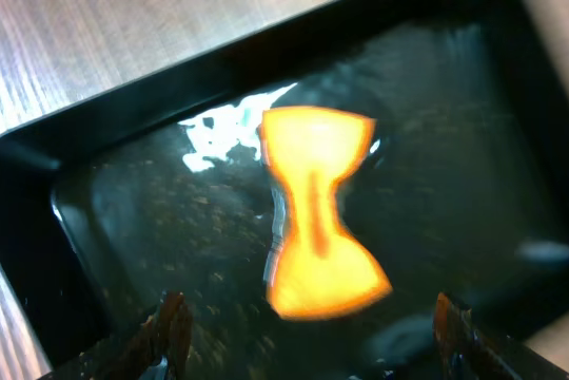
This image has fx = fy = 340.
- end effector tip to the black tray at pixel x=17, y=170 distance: 5.8 in.
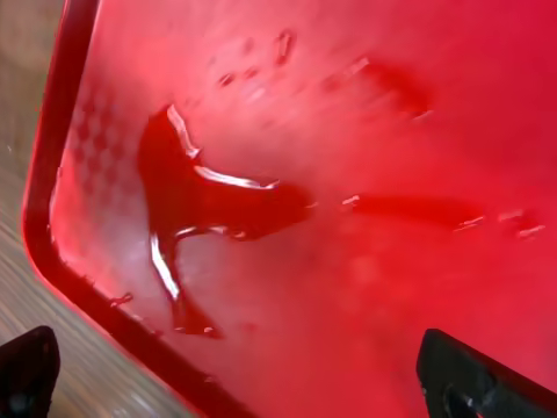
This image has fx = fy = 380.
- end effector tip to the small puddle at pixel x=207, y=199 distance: 5.2 in.
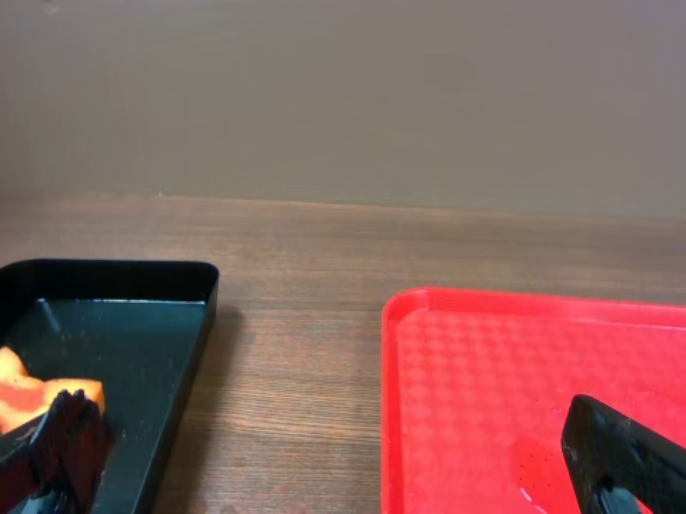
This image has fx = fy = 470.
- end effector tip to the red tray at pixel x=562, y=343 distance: 13.4 in.
